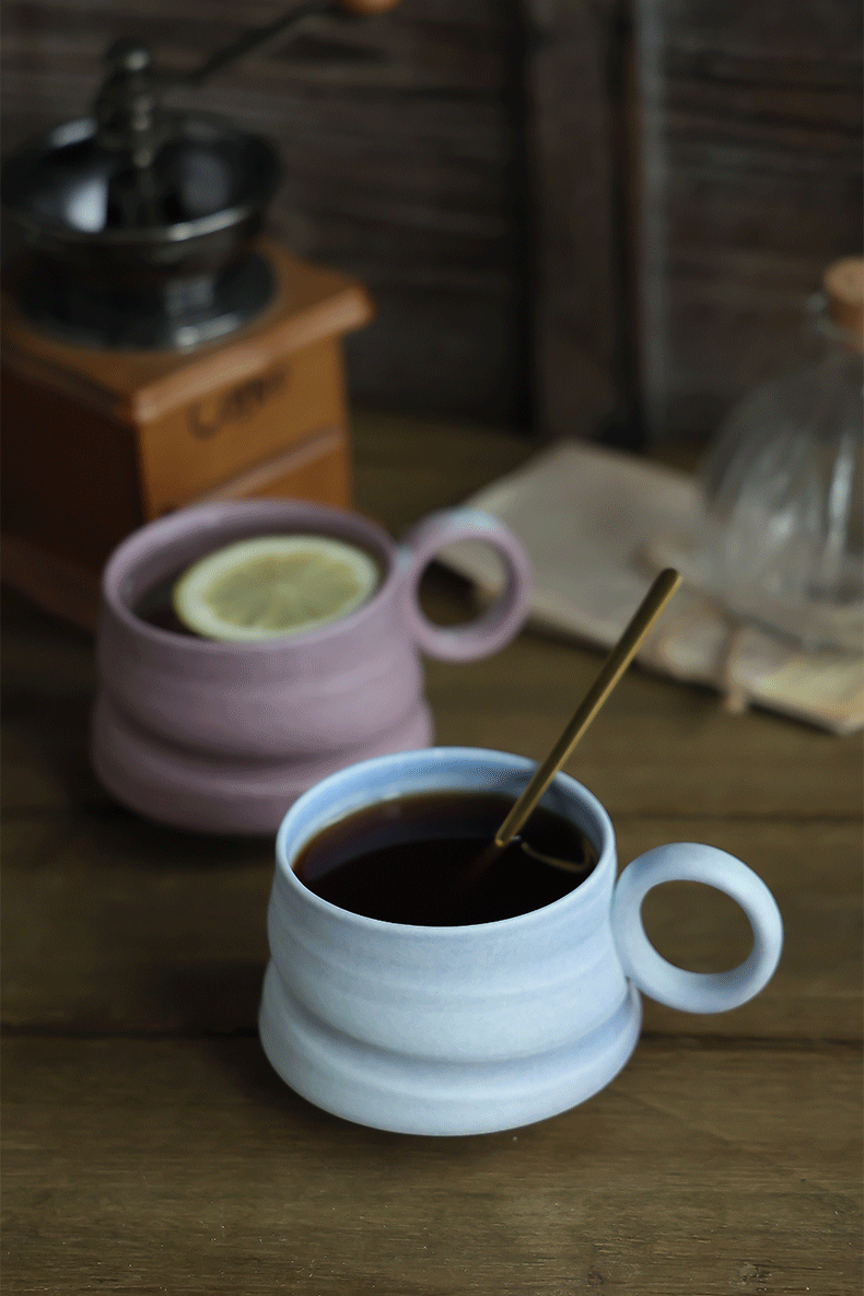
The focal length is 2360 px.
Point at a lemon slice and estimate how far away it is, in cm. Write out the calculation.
Pixel: (273, 587)
Endpoints: (175, 603), (377, 569)
Span in pixels = √((377 − 175)² + (603 − 569)²) = 205 px
Real span ≈ 6.0 cm
Distance = focal length × real span ÷ span in pixels = 2360 × 6.0 ÷ 205 = 69.1 cm
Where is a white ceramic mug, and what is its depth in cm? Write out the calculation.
Pixel: (481, 978)
Endpoints: (264, 1001), (780, 926)
Span in pixels = √((780 − 264)² + (1001 − 926)²) = 521 px
Real span ≈ 12.3 cm
Distance = focal length × real span ÷ span in pixels = 2360 × 12.3 ÷ 521 = 55.7 cm
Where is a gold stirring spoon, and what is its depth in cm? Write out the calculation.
Pixel: (576, 731)
Endpoints: (470, 887), (673, 570)
Span in pixels = √((673 − 470)² + (887 − 570)²) = 376 px
Real span ≈ 9.0 cm
Distance = focal length × real span ÷ span in pixels = 2360 × 9.0 ÷ 376 = 56.5 cm
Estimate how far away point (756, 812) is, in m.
0.706
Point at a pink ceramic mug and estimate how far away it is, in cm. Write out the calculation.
Pixel: (275, 687)
Endpoints: (92, 745), (527, 562)
Span in pixels = √((527 − 92)² + (745 − 562)²) = 472 px
Real span ≈ 13.4 cm
Distance = focal length × real span ÷ span in pixels = 2360 × 13.4 ÷ 472 = 67.0 cm
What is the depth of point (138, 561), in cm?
70.2
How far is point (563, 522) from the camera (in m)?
0.864
